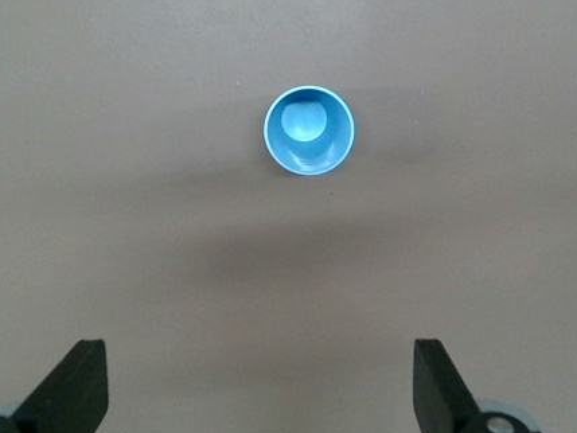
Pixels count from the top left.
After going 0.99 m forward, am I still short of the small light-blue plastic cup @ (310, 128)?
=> Nope
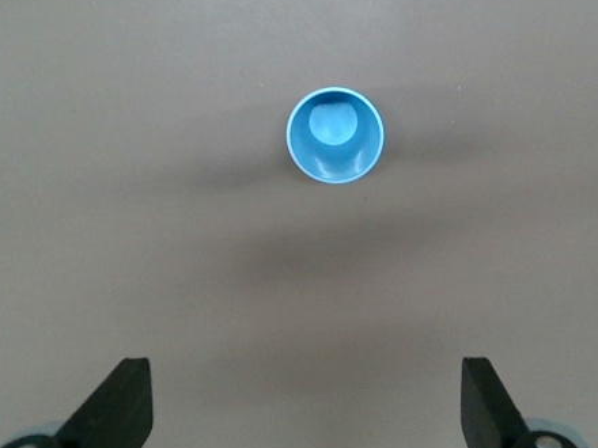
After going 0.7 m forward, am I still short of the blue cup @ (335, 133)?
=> Nope
